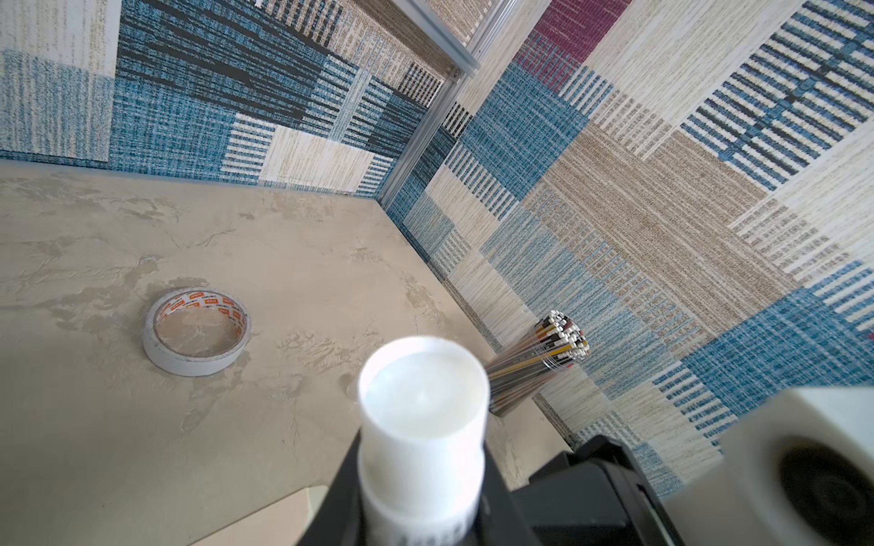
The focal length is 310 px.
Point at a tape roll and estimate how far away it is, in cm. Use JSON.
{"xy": [192, 366], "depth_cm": 29.5}
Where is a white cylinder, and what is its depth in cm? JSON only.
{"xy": [417, 456], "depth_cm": 4.9}
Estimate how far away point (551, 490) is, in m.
0.109
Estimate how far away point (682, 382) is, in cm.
54.5
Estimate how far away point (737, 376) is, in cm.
50.4
